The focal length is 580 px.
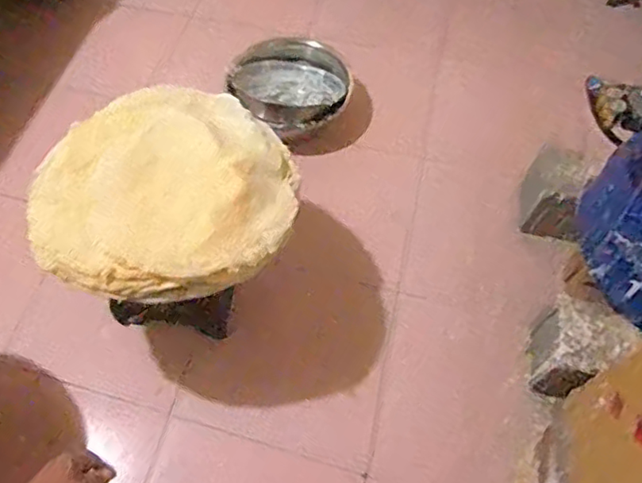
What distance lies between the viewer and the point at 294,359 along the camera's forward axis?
59.67 inches

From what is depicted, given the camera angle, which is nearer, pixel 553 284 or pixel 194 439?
pixel 194 439

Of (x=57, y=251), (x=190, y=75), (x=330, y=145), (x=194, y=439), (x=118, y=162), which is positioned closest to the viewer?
(x=57, y=251)

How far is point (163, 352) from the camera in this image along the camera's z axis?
1.51 meters

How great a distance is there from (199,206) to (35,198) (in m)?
0.36

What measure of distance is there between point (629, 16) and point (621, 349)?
1.51 m

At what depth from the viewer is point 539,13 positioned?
8.025 ft

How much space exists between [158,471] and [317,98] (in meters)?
1.31

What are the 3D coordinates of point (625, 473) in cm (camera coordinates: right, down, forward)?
(53.1, 40.9, 115.1)

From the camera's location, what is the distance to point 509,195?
5.982 feet

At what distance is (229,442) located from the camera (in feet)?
4.63

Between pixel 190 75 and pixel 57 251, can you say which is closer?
pixel 57 251

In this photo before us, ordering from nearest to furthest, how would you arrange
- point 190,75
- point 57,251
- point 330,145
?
point 57,251
point 330,145
point 190,75

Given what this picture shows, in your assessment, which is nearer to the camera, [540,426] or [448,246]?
[540,426]

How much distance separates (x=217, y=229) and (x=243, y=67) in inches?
40.03

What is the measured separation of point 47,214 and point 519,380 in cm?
120.3

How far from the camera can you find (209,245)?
113.3 centimetres

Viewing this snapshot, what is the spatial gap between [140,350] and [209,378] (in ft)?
0.65

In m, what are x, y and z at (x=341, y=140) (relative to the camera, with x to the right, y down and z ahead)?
(0.061, -0.349, 2.012)

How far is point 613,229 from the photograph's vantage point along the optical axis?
4.423 feet

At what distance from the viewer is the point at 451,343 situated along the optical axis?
5.427 feet

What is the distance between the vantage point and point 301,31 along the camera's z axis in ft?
8.23

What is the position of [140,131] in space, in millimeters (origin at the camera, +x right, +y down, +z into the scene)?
(-407, -247, 1254)
